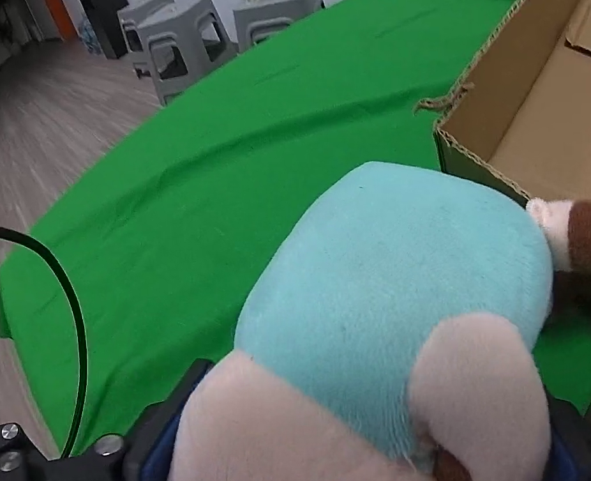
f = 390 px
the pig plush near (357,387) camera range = 7.3 centimetres
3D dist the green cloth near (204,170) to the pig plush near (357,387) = 27.9 centimetres
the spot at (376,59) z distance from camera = 36.4 centimetres
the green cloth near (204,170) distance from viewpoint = 32.2 centimetres
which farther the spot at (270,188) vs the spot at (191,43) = The spot at (191,43)
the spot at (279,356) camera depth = 7.9 centimetres
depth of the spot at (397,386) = 7.1 centimetres
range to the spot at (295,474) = 6.4 centimetres
